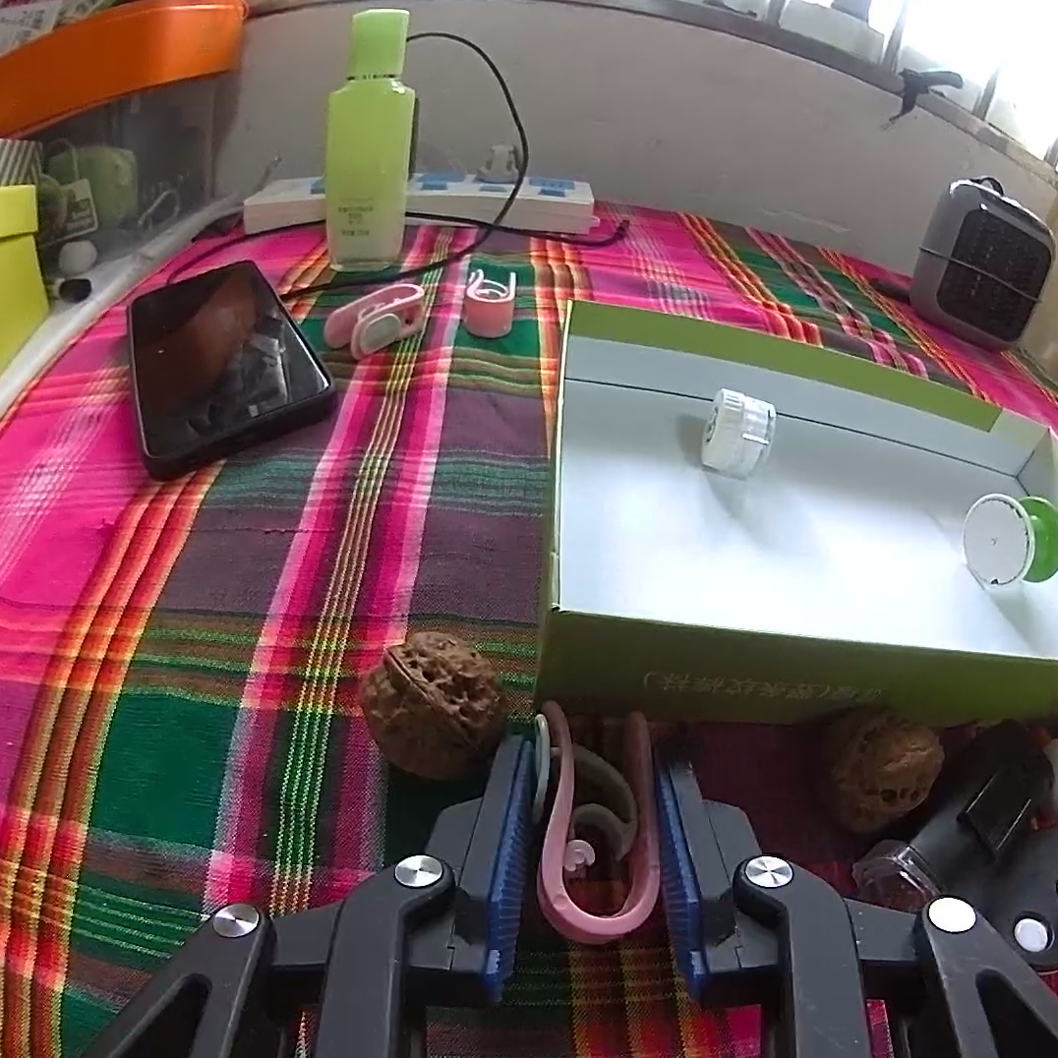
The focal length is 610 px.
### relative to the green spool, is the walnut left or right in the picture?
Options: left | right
left

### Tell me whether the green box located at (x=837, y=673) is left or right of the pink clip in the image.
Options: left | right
right

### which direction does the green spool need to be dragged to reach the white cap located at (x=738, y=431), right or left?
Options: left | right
left

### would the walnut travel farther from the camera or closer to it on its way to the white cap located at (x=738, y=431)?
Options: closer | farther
farther

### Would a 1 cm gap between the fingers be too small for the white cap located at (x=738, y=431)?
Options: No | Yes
Yes

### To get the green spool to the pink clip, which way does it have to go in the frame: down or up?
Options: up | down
down

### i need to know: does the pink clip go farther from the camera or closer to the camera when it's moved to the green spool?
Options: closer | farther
farther

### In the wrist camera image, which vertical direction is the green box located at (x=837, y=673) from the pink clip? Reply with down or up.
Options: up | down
up

